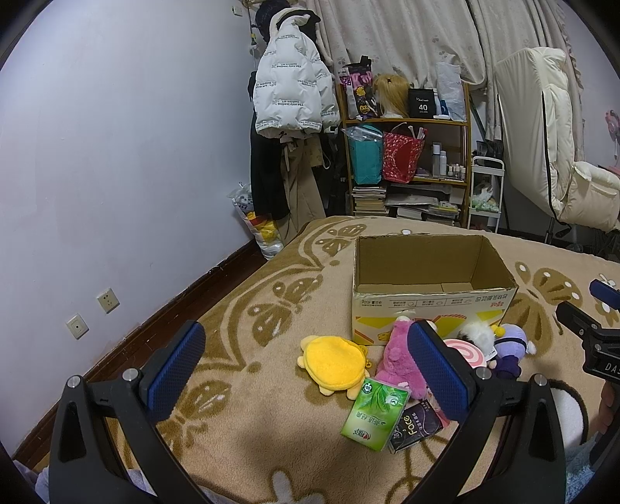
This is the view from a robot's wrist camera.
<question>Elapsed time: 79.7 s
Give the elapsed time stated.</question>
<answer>79.7 s</answer>
<question>Compute the depth difference, the spot at (206, 321) minus the yellow turtle plush @ (333, 363). Give it in centimetres. Format: JSON</question>
<answer>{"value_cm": 15.9}</answer>
<question>So how far away from us is the black tissue pack @ (416, 426) in this picture in centimetres? Format: JSON</question>
<answer>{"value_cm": 19.6}</answer>
<question>I want to know how far the green tissue pack @ (374, 414) is from the black tissue pack @ (416, 426). Give it in centimetres. Format: JSON</question>
<answer>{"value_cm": 6.2}</answer>
<question>depth from camera for the spot at (239, 182)
Give it in centimetres. Format: JSON</question>
<answer>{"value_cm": 134.9}</answer>
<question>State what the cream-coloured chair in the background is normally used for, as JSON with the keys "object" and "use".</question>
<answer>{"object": "chair", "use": "sitting on"}</answer>
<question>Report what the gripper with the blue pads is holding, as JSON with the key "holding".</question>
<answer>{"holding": null}</answer>
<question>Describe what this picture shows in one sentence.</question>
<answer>A robot gripper with blue pads is open over a brown patterned blanket where plush toys and small packs lie in front of an open cardboard box, with a shelf, hanging coats and a cream chair behind.</answer>
